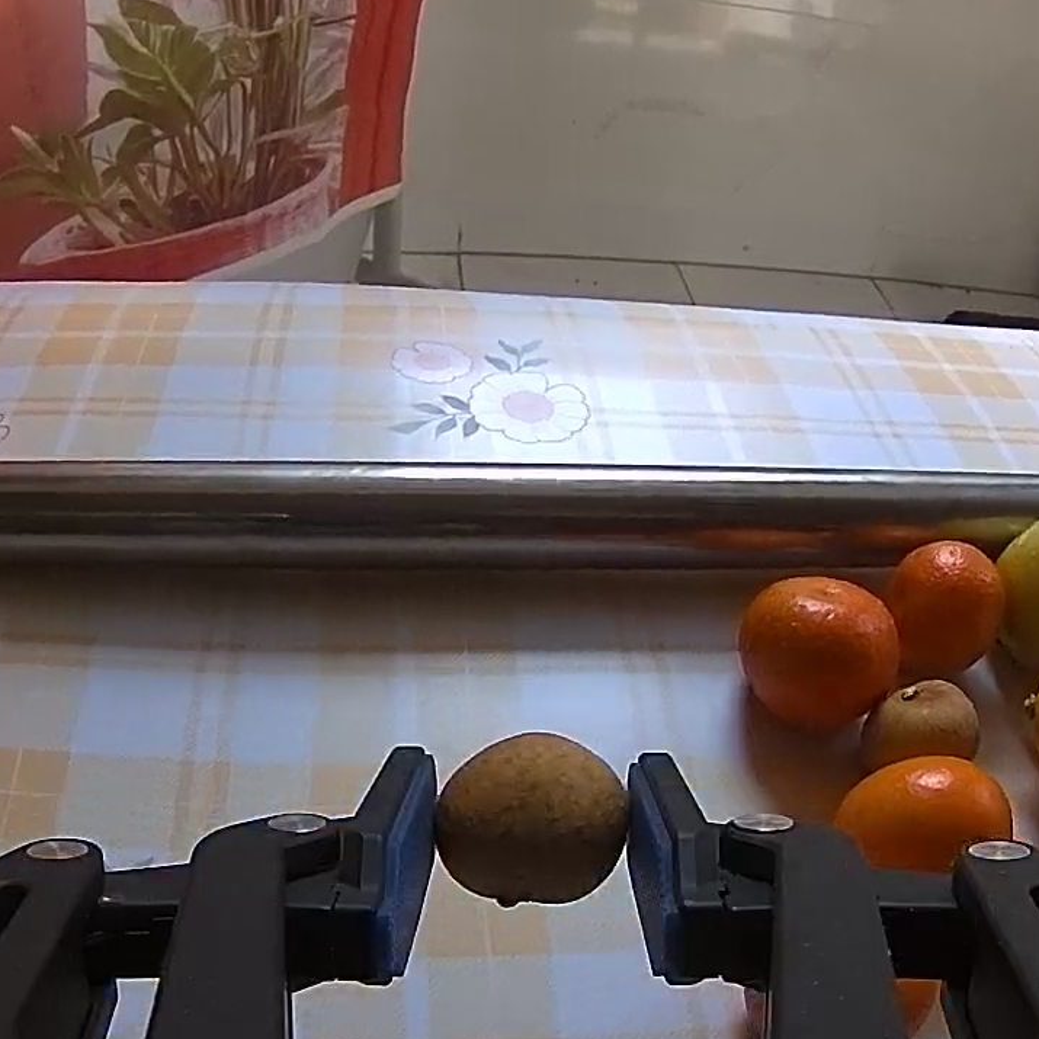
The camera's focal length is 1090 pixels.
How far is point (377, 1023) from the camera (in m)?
0.191
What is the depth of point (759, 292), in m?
1.441
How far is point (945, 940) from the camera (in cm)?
9.0
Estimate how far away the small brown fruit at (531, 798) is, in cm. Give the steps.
Actual size ≈ 2.2 cm
Edges: (531, 733), (531, 904)
Size in the image = 904 − 733 = 171 px
Depth = focal length × actual size ÷ size in the image = 1090 × 2.2 ÷ 171 = 14.0 cm
